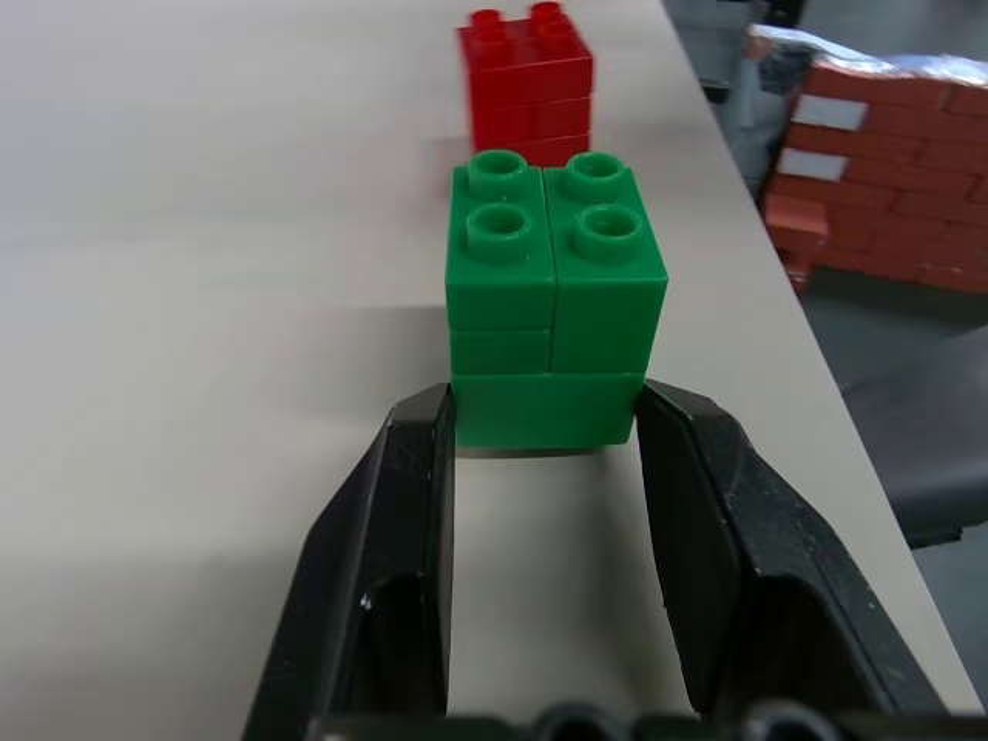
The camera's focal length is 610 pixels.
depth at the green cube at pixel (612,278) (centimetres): 9
